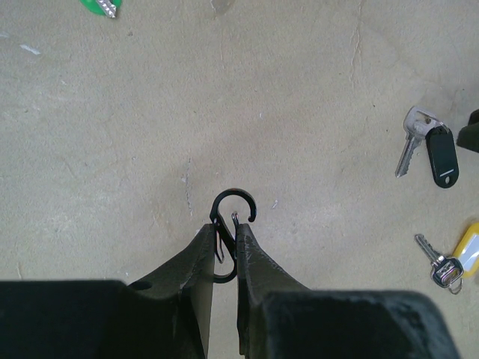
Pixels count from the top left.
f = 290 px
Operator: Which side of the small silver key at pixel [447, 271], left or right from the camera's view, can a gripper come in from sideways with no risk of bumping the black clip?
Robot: right
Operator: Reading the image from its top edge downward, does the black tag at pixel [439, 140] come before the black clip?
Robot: yes
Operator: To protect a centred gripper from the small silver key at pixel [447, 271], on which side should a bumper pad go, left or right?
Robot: right
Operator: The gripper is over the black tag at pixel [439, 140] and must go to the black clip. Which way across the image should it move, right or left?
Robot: left
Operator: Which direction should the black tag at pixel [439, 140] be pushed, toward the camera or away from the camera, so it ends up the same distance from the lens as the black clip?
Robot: toward the camera
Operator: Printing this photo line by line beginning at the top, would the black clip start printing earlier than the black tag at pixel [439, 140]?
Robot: no
